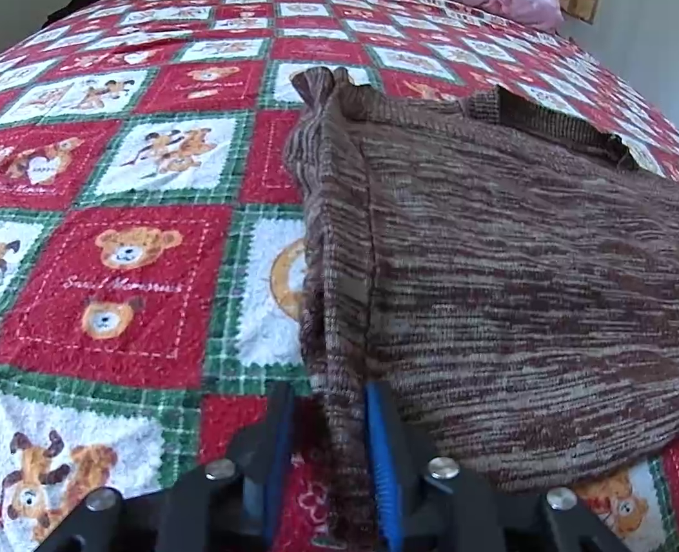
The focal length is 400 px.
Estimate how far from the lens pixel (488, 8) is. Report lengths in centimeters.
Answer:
97.7 cm
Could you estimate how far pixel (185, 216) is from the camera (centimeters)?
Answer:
17.1 cm
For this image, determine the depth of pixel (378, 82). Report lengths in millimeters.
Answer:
293 mm
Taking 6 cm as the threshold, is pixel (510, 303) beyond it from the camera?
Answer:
yes
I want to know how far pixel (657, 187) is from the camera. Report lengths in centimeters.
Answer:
26.4 cm
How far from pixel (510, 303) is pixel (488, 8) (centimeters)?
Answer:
126.5 cm
